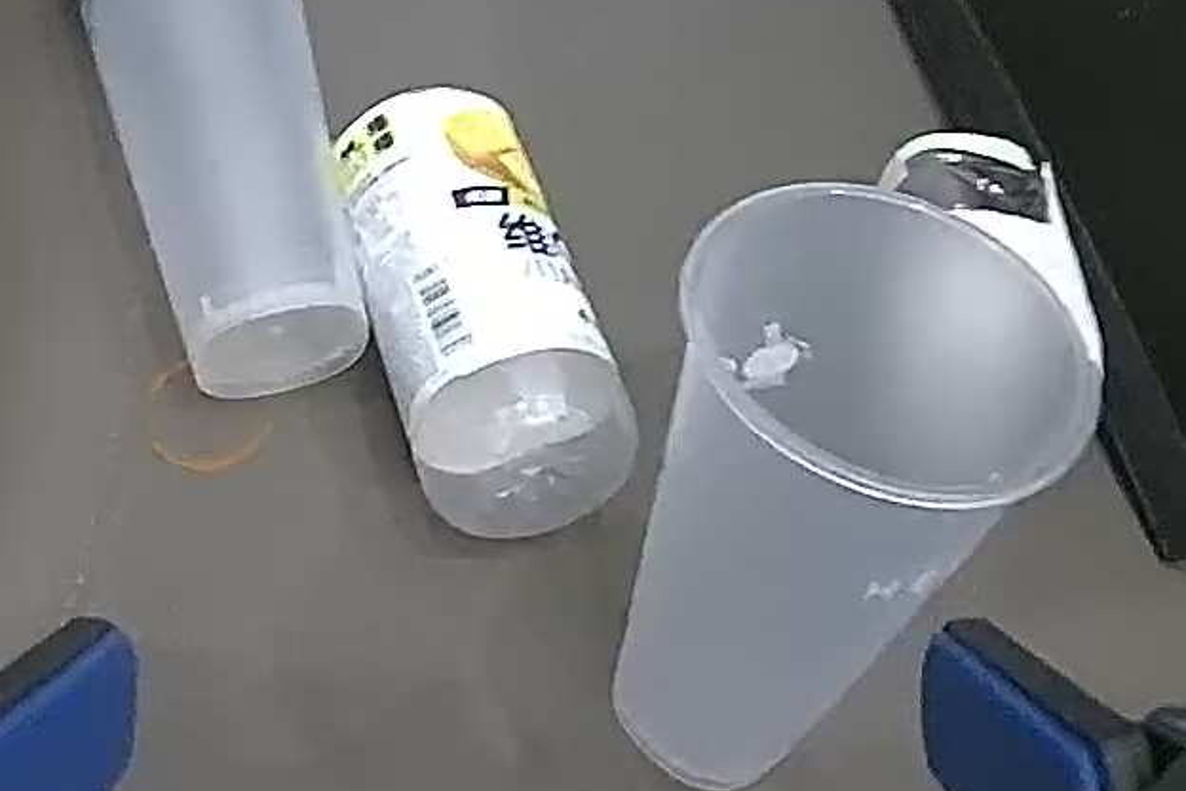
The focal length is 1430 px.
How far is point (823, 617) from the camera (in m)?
0.279
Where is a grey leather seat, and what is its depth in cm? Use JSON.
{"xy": [360, 748], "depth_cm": 35.1}
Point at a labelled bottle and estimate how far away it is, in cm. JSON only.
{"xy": [483, 308], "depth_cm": 37.5}
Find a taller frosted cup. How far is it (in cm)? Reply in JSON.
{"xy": [208, 137], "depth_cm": 40.3}
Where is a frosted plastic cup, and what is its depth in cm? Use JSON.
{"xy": [835, 482], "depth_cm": 24.2}
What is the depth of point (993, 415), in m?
0.281
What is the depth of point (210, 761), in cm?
34.0
